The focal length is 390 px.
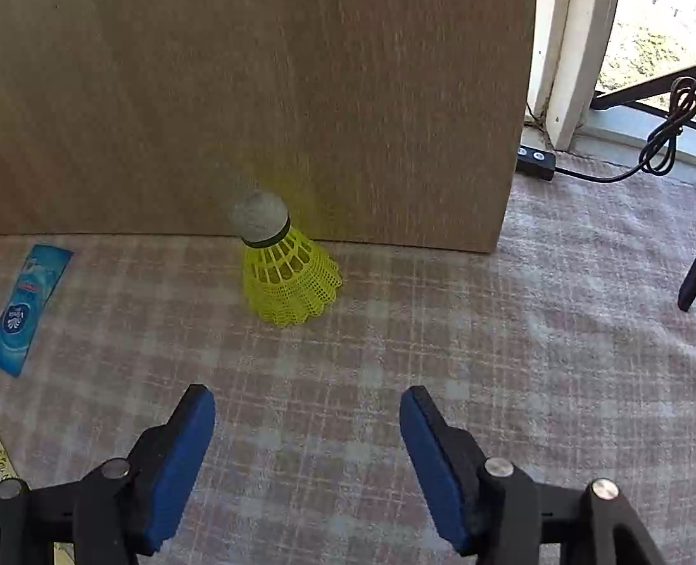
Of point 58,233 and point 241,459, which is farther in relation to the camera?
point 58,233

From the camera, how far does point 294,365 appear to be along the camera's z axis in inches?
8.02

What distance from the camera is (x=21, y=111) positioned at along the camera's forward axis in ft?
0.52

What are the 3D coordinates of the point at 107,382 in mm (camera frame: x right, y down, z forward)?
(-150, 63, 205)

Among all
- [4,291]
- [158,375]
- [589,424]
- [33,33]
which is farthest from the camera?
[4,291]

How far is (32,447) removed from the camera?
0.18 meters

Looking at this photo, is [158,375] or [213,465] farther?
[158,375]

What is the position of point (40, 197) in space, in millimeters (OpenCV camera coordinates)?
(-239, -69, 230)

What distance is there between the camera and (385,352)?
20.3 centimetres

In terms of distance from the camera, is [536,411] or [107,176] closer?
[536,411]

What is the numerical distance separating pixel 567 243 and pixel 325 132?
169mm

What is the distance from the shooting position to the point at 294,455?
0.18 metres

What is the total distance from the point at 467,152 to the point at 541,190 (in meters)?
0.12

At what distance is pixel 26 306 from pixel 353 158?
284mm

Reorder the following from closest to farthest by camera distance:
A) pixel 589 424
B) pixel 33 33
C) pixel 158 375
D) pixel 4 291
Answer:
1. pixel 33 33
2. pixel 589 424
3. pixel 158 375
4. pixel 4 291

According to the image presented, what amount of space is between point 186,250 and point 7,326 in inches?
7.29

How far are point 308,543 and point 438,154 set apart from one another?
0.636 feet

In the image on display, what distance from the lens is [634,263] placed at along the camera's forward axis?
0.698ft

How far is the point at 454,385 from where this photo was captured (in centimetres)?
19.1

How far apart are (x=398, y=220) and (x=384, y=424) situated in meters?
0.11

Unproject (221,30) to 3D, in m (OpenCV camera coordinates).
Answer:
(-0.047, -0.101, 0.125)

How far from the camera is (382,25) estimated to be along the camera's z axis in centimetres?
12.2

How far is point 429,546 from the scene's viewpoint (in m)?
0.15
